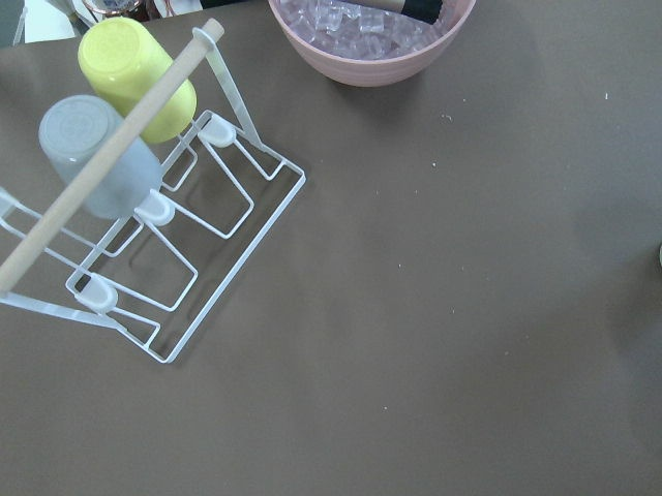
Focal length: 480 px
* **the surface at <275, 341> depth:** 46 centimeters
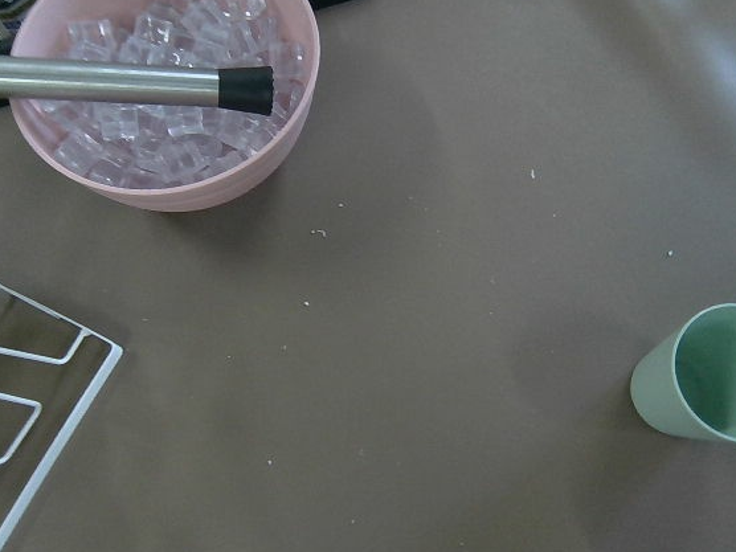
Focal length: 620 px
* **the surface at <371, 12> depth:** 52 centimeters
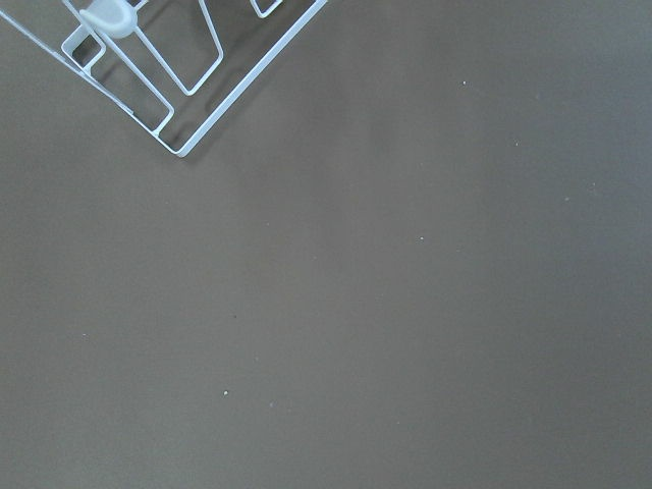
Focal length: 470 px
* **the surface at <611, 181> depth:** 38 centimeters
